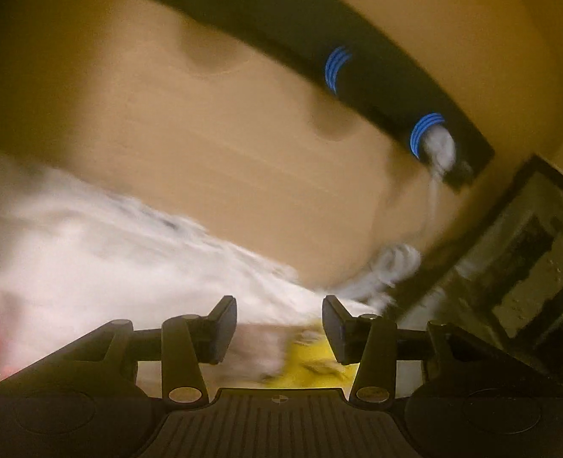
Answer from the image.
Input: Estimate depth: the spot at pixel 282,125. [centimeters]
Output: ~30.7 cm
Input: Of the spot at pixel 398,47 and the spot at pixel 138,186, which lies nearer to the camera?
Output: The spot at pixel 398,47
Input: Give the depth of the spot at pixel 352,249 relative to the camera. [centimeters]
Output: ~44.5 cm
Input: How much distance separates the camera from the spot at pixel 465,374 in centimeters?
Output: ~6.2 cm
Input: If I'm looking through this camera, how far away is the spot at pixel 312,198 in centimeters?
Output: ~37.3 cm
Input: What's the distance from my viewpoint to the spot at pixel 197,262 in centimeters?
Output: ~32.0 cm
